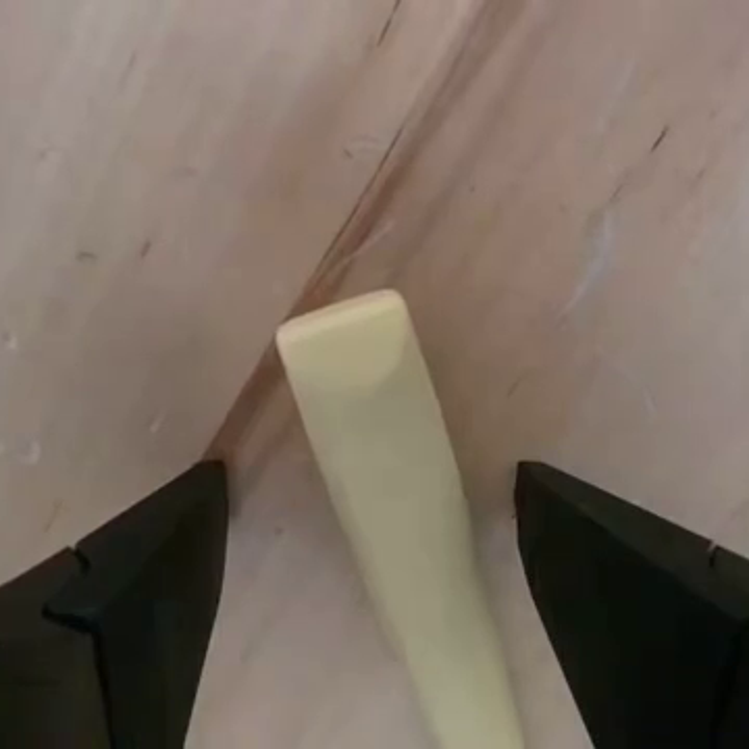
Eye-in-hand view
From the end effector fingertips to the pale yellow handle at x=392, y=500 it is 1.1 centimeters.
